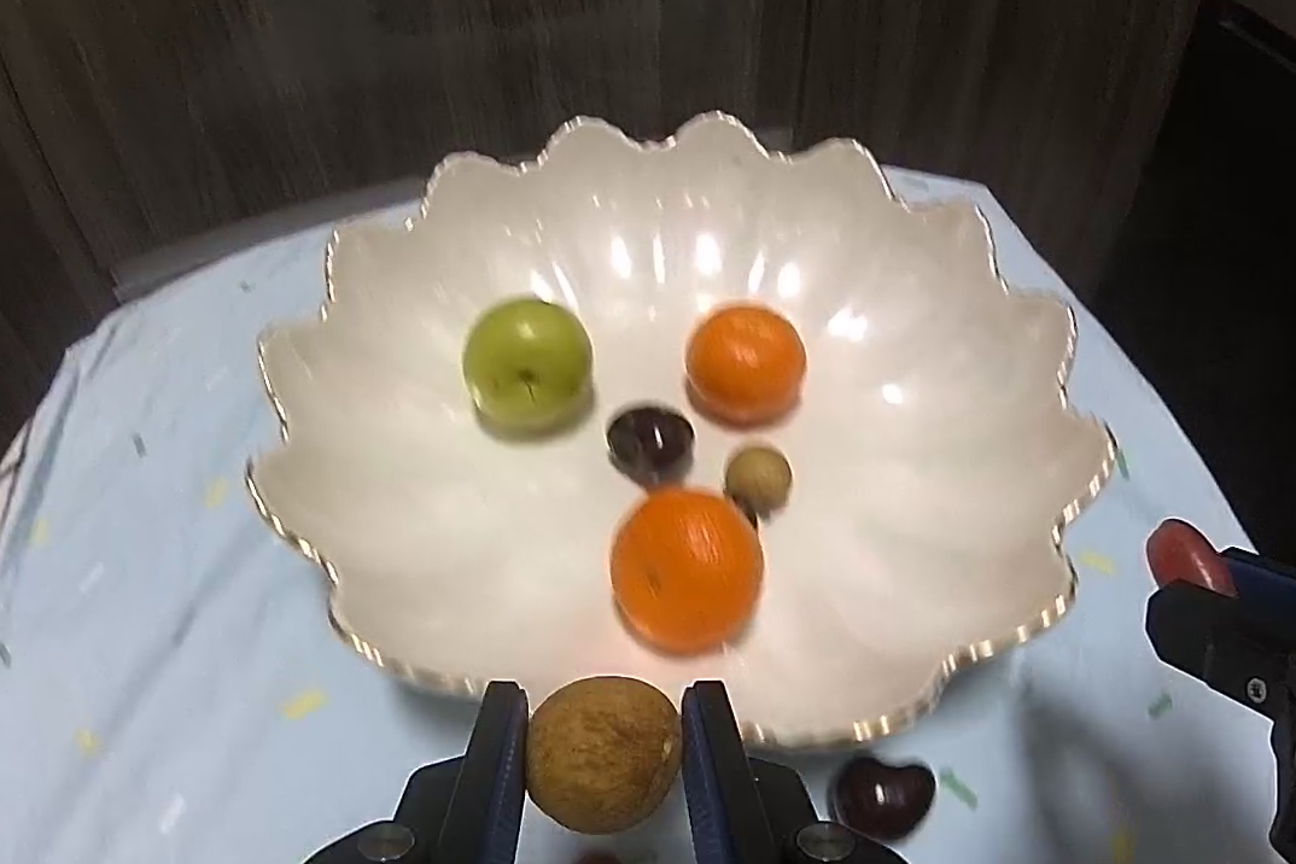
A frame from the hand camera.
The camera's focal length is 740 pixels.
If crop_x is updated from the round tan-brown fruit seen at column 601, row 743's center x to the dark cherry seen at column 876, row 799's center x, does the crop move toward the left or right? Right.
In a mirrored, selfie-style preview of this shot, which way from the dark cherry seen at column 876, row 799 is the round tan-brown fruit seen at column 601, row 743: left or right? Right.
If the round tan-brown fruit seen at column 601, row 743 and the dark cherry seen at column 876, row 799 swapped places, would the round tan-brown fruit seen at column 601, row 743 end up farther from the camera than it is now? Yes.
